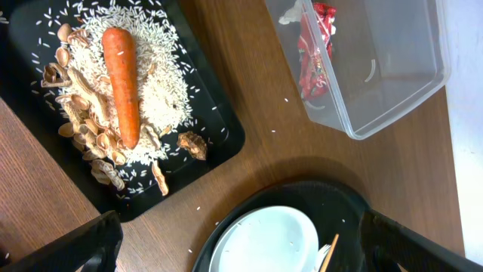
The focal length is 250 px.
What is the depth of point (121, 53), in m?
0.252
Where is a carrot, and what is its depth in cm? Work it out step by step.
Position in the image: (118, 41)
Opposite edges: (116, 27), (134, 146)
Apparent size = sqrt((134 - 116)**2 + (146 - 27)**2) = 120 px
Real size ~ 12.8 cm
Distance from the camera = focal length * real size / apparent size = 250 * 12.8 / 120 = 26.7 cm
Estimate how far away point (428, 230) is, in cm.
54.6
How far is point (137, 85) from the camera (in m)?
0.281
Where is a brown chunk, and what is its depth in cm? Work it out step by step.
Position in the image: (192, 143)
Opposite edges: (179, 134), (206, 154)
Apparent size = sqrt((206 - 179)**2 + (154 - 134)**2) = 34 px
Real size ~ 4.2 cm
Distance from the camera = focal length * real size / apparent size = 250 * 4.2 / 34 = 30.9 cm
